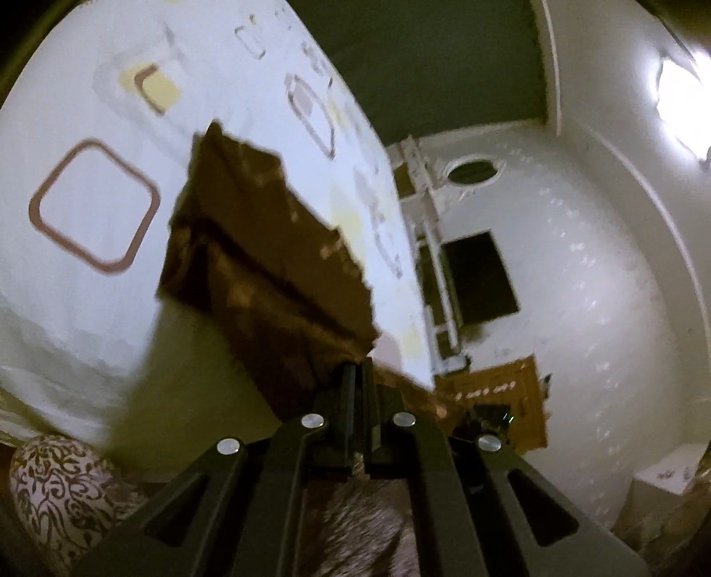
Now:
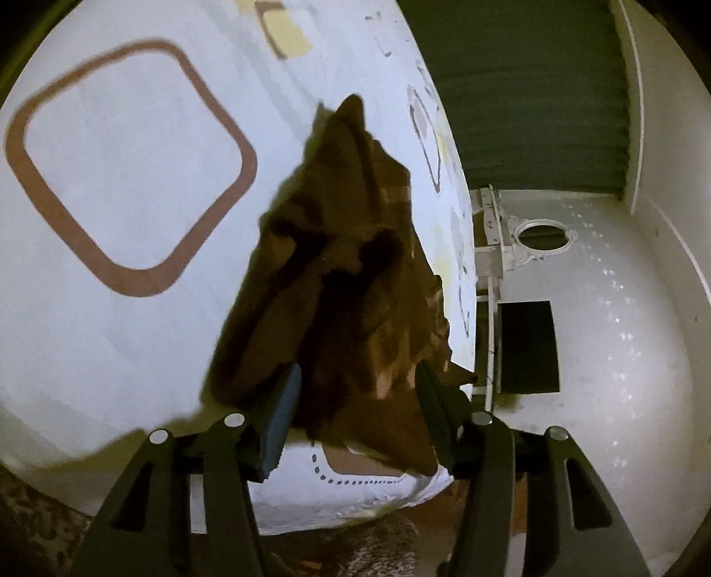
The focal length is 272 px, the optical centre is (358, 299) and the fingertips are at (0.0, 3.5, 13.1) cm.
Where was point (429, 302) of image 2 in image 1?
[325, 251]
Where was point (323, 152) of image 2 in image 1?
[200, 167]
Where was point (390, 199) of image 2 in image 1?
[265, 181]
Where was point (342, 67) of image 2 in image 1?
[211, 93]
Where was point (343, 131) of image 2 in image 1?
[209, 150]
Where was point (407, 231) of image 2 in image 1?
[285, 201]
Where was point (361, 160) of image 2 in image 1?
[225, 164]
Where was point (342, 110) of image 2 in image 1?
[208, 137]
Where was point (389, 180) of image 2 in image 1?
[261, 168]
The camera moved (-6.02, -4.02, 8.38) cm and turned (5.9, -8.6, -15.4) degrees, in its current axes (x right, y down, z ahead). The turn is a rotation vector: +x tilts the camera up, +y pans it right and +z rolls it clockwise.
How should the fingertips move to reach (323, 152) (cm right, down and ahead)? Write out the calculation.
In image 1: (200, 167)
Lens distortion: too large to triangulate
Depth ≈ 14.9 cm
Right of the camera ≈ -2.1 cm
Down from the camera ≈ -9.1 cm
Offset = (right, down, depth) − fingertips = (-2.1, -9.1, 14.9) − (0.0, 3.5, 13.1) = (-2.1, -12.6, 1.8) cm
Is that point where the fingertips would close? no
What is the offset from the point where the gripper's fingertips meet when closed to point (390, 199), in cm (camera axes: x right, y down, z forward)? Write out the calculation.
In image 1: (265, 181)
Lens distortion: too large to triangulate
Depth ≈ 23.7 cm
Right of the camera ≈ 2.9 cm
Down from the camera ≈ -9.2 cm
Offset = (right, down, depth) − fingertips = (2.9, -9.2, 23.7) − (0.0, 3.5, 13.1) = (2.9, -12.7, 10.6) cm
Is that point where the fingertips would close? no
